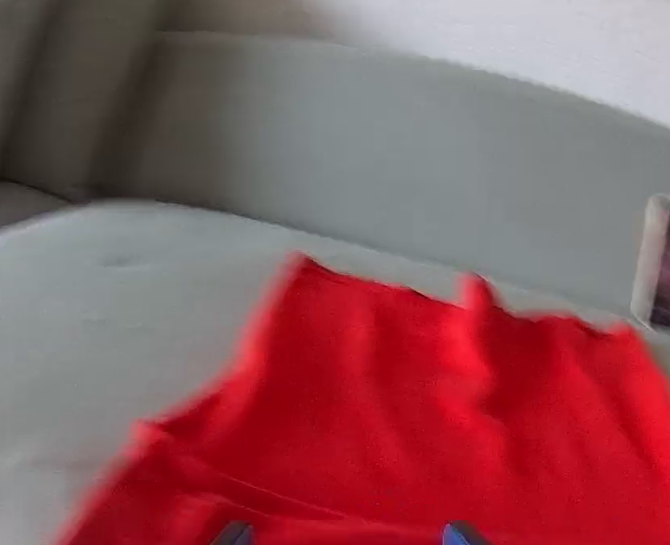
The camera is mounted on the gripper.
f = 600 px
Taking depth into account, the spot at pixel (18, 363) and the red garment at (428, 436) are 0.26 m apart.
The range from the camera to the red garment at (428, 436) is 0.33 m.
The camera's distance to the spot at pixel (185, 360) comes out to 0.38 m.
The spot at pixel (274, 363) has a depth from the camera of 0.38 m.
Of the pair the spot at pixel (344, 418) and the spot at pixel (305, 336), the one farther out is the spot at pixel (305, 336).
